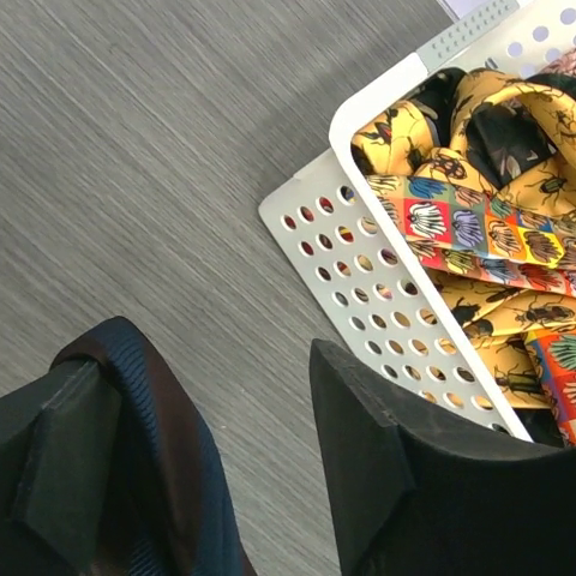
Query: On which side, left or right, of the fingers is the white basket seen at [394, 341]?
Result: My answer: right.
Query: How much does the wrist need to advance for the fingertips to be even with the white basket?
Result: Looks like 5.3 centimeters.
